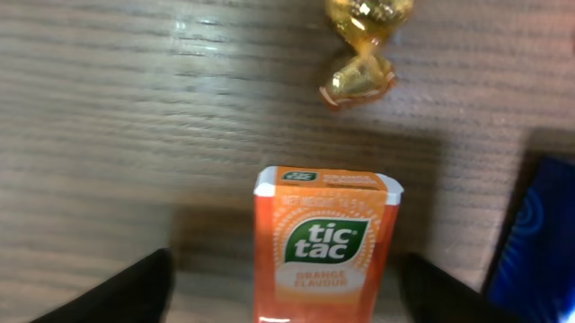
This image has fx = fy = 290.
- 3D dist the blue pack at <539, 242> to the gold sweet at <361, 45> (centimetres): 7
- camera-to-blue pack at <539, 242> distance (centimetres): 8
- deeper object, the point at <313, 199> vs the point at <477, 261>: point at <477, 261>
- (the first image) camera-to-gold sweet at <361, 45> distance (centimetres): 7
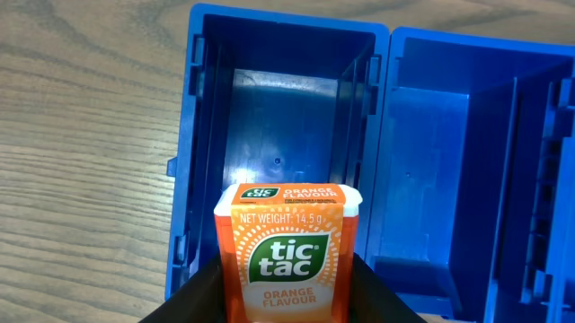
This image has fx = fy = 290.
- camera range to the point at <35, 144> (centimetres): 23
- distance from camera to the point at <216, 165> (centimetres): 20
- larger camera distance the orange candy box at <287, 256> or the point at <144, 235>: point at <144, 235>
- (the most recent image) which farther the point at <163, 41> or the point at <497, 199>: point at <163, 41>
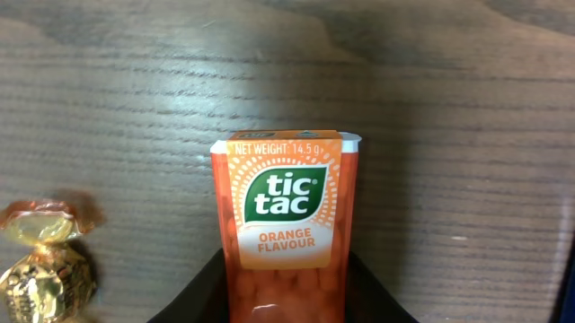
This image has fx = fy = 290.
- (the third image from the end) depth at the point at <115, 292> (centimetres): 7
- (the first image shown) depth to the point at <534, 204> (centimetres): 8
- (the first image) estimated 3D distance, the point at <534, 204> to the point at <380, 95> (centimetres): 6
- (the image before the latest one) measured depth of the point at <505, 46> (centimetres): 14
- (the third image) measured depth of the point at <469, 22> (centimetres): 8
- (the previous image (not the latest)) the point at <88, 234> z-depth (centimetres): 23
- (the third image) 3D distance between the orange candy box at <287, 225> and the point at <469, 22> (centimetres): 8
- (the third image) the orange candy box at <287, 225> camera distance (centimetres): 7
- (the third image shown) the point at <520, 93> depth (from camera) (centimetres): 8
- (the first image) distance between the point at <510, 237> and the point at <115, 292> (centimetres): 11
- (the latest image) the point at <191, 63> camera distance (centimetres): 8
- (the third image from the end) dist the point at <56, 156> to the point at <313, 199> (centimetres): 8
